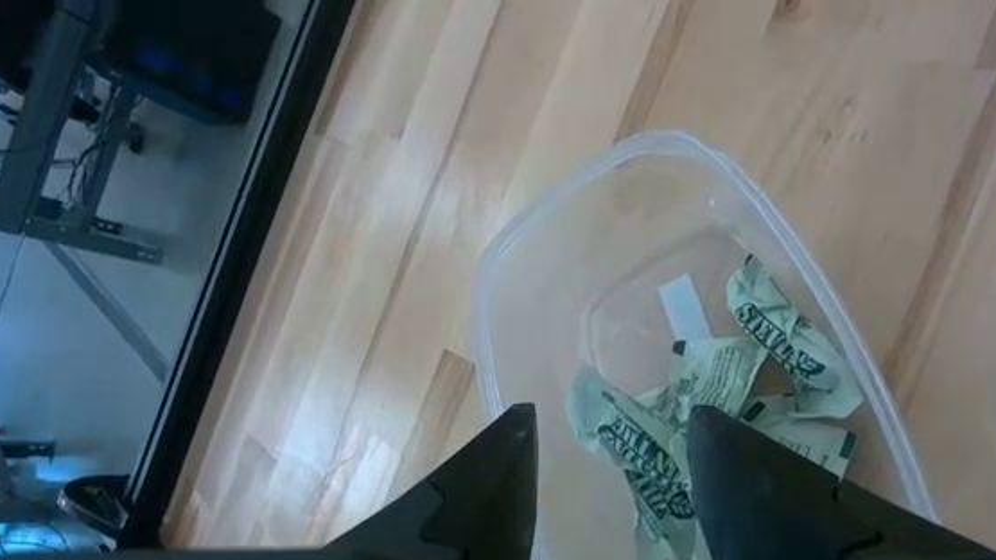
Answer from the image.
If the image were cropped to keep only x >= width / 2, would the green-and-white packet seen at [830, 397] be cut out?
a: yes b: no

b

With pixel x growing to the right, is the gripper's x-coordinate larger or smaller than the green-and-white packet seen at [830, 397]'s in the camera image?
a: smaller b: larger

a

